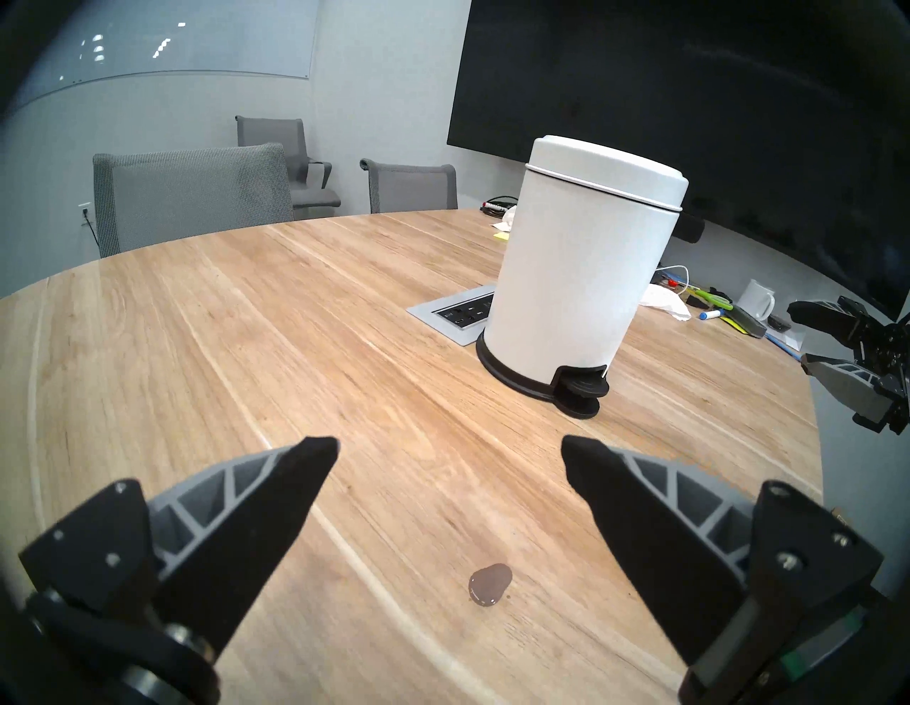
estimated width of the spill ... 0.9 inches
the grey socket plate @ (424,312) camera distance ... 21.1 inches
